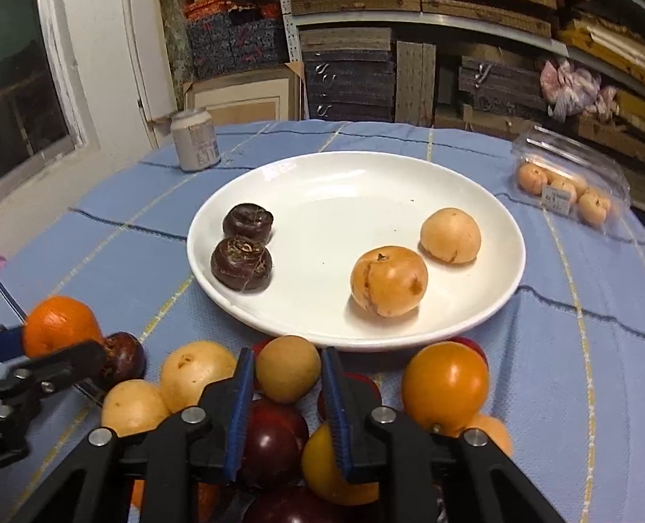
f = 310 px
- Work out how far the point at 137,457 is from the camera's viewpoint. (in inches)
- I'd say 2.2 in.
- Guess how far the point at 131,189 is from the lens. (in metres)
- 0.392 m, roughly.
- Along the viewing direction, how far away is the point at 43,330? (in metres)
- Maybe 0.099 m.
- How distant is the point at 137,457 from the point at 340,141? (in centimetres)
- About 48.0 cm apart.
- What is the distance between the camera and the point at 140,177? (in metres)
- The point at 140,177 sits about 0.424 m away.
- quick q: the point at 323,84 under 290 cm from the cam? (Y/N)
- Y.
